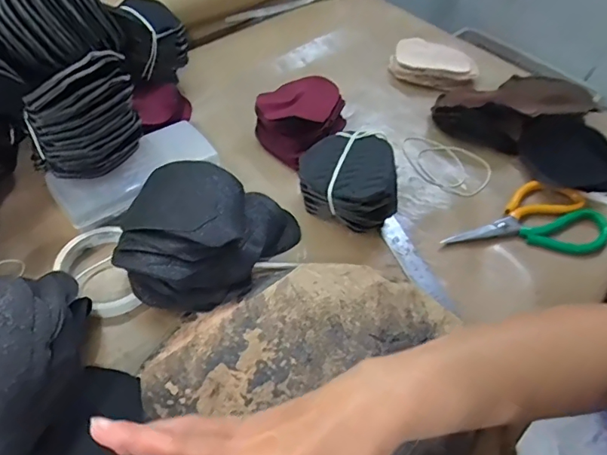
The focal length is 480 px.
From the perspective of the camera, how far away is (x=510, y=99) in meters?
0.661

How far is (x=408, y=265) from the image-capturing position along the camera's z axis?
0.499 m

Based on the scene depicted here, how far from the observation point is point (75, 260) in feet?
1.471

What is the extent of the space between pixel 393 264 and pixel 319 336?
0.121 m

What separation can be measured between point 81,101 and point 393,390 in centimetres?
33.1

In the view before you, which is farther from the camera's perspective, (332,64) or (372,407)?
(332,64)

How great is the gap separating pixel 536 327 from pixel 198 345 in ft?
0.835

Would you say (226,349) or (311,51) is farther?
(311,51)

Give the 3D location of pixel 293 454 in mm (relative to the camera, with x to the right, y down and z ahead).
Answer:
(-6, 124, 265)

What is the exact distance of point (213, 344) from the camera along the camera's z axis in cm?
40.3

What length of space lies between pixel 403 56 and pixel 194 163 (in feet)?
1.334

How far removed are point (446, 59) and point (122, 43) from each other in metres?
0.465

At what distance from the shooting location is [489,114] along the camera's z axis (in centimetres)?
57.9

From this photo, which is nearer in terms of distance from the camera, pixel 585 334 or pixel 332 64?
pixel 585 334

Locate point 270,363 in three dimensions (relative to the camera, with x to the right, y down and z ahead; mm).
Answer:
(-28, 113, 400)

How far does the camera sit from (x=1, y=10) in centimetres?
39.0

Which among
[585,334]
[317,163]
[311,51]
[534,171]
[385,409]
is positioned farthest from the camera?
[311,51]

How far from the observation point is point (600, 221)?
0.544 meters

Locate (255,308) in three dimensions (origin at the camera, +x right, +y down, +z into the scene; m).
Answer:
(-0.043, 0.072, 0.429)

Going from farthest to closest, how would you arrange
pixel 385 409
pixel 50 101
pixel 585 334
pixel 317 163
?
1. pixel 317 163
2. pixel 50 101
3. pixel 585 334
4. pixel 385 409

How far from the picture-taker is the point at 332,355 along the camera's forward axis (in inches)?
16.19

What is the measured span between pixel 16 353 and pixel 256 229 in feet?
0.742

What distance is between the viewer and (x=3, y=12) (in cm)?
39.1
